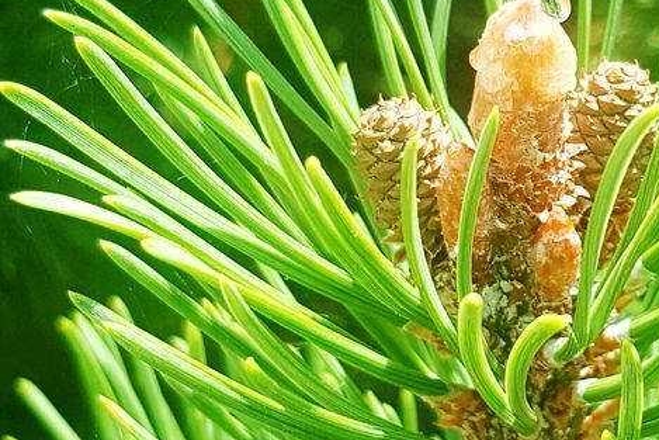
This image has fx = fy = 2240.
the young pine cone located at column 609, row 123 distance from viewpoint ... 7.1 in.
